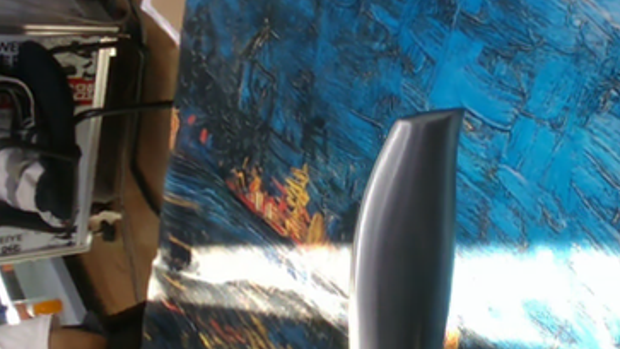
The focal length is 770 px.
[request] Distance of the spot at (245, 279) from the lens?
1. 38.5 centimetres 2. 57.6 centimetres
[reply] 2.
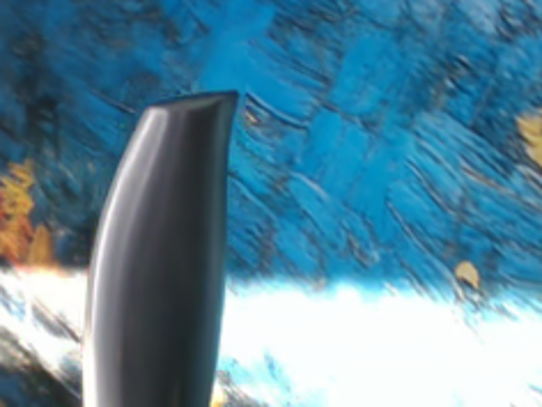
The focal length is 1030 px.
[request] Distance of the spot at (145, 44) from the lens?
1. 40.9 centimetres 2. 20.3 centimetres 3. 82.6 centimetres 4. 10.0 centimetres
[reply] 1.
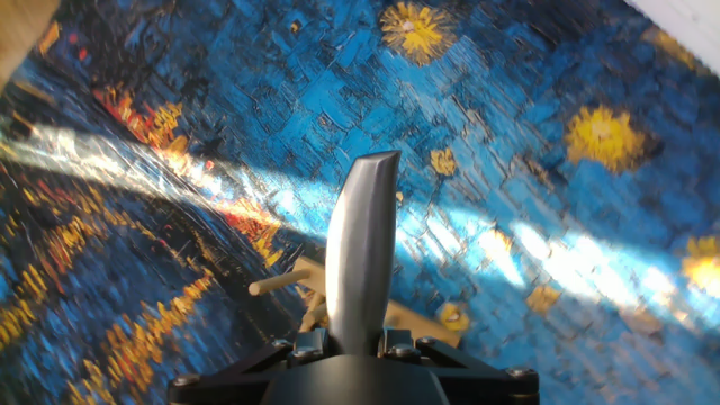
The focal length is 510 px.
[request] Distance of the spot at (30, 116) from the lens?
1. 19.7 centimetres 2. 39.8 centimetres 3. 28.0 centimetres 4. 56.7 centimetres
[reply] 4.
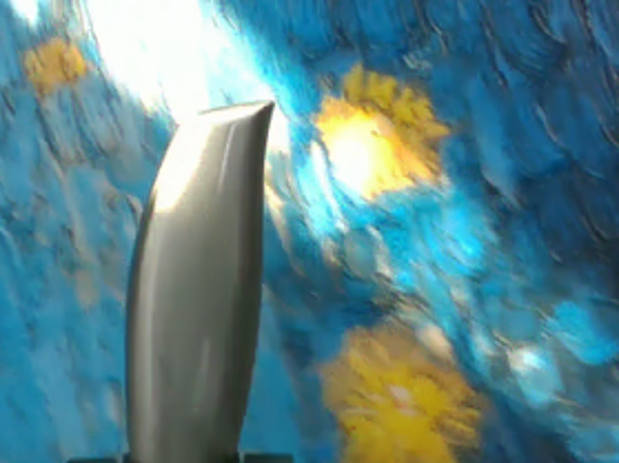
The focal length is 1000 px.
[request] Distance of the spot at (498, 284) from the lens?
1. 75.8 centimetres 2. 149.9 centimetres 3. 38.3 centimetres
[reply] 3.
